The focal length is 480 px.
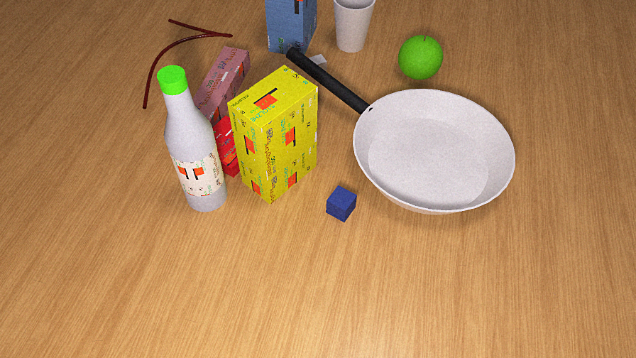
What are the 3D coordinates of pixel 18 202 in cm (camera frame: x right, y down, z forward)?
(-43.5, 3.3, 69.2)

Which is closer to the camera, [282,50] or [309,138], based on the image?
[309,138]

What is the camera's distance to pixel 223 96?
0.78 meters

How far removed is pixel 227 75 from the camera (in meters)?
0.81

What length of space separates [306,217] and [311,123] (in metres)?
0.14

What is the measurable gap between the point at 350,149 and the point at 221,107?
0.22 m

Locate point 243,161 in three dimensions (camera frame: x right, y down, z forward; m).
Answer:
(-0.105, -0.024, 0.667)

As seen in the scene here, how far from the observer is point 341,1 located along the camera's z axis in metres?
0.87

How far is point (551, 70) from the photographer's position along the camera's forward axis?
2.892ft

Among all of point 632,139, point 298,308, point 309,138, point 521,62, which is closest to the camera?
point 298,308

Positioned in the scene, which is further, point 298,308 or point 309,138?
point 309,138

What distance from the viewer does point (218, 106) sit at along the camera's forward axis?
762 mm

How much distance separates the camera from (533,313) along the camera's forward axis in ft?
1.98

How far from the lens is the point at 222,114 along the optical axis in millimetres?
788

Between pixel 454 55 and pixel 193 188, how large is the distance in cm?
55.8

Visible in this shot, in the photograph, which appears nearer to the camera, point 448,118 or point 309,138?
point 309,138

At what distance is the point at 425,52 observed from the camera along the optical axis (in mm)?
804

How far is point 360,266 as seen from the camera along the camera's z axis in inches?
25.16

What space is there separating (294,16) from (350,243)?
41.4 cm

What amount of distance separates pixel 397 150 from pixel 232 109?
0.29 metres

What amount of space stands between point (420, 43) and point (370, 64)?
0.354 feet

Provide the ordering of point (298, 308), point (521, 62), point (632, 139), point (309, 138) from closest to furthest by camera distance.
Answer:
1. point (298, 308)
2. point (309, 138)
3. point (632, 139)
4. point (521, 62)

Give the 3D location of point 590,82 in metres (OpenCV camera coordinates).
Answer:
(0.494, -0.176, 0.865)
